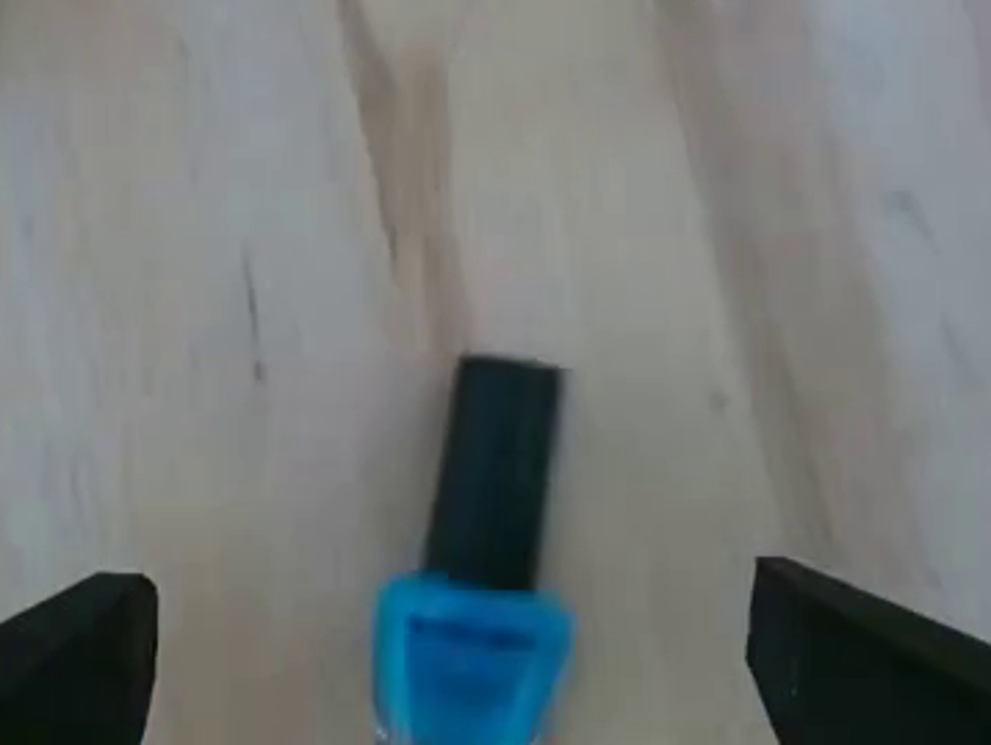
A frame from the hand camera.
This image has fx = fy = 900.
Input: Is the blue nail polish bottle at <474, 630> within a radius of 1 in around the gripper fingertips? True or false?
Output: True.
